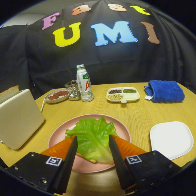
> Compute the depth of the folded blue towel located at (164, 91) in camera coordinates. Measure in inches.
Around 12.8 inches
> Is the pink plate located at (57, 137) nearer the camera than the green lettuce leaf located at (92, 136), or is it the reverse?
The green lettuce leaf
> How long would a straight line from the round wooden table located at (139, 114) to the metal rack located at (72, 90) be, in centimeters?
Around 35.4 centimeters
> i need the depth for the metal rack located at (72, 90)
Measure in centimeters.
Around 46.6 centimeters
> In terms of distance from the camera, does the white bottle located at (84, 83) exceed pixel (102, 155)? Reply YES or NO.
YES
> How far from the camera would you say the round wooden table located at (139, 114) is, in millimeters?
Around 302 millimeters
